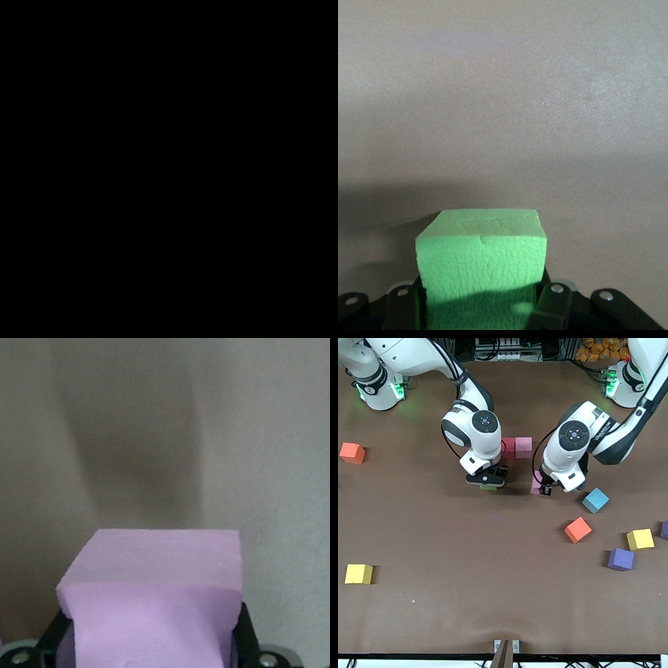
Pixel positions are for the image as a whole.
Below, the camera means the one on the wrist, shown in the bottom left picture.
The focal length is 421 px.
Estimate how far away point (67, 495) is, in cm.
27.5
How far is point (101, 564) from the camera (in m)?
0.152
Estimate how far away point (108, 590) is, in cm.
13.7
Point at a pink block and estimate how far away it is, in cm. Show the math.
Location: (151, 630)
Edge pixels: (75, 630), (232, 630)
Apparent size = 232 − 75 = 157 px
Real size ≈ 5.2 cm
Distance from the camera = focal length × real size ÷ apparent size = 421 × 5.2 ÷ 157 = 13.9 cm
